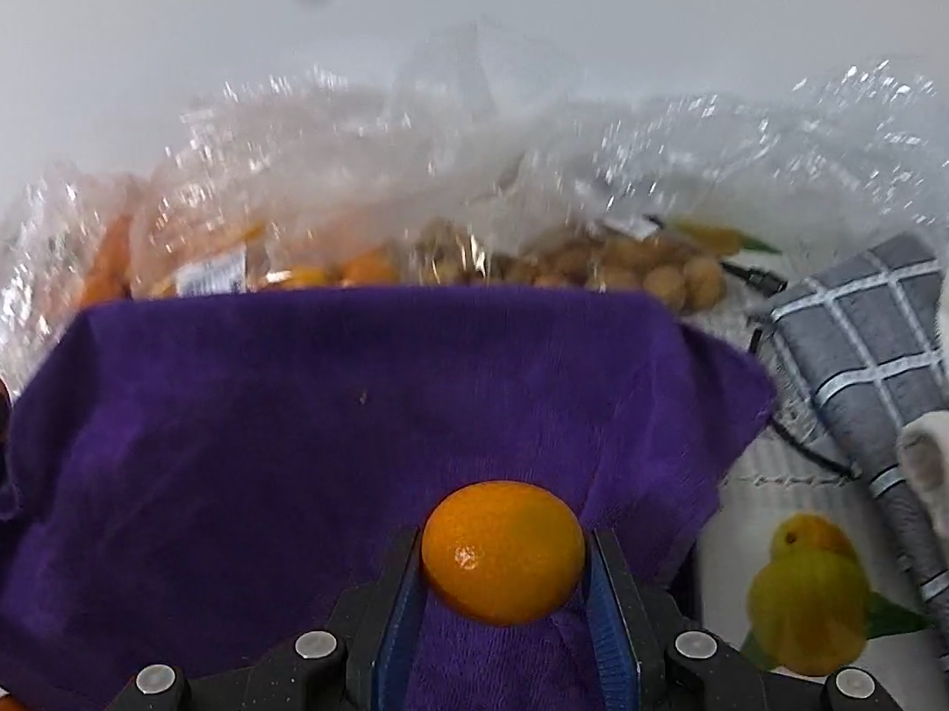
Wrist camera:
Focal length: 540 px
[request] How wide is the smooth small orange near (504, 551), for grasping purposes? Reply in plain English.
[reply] Best guess: 33 mm.
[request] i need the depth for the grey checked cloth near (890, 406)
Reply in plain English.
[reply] Its depth is about 171 mm.
